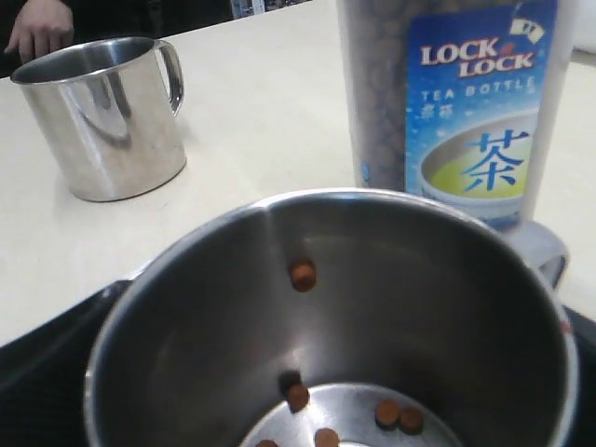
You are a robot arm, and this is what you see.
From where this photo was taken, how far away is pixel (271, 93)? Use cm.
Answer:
41.8
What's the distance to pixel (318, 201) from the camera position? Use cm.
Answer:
12.3
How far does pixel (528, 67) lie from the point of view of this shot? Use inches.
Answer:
5.0
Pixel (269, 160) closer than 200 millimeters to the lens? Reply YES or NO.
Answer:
NO
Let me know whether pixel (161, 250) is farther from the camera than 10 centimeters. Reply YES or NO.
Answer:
YES
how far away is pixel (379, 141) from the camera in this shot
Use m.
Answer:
0.150
